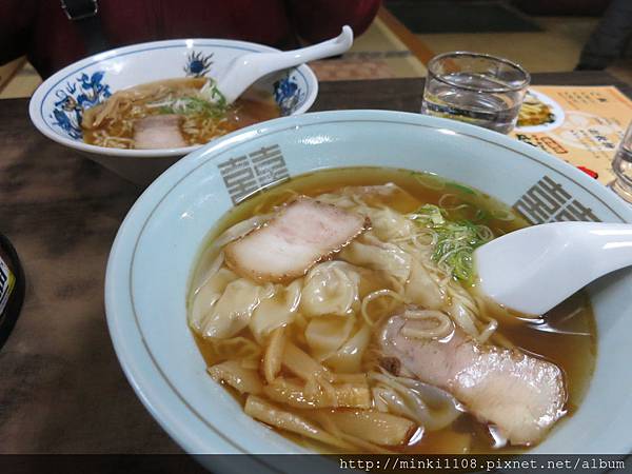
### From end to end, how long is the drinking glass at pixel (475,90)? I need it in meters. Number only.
0.067

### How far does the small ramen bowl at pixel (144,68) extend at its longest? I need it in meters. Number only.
0.192

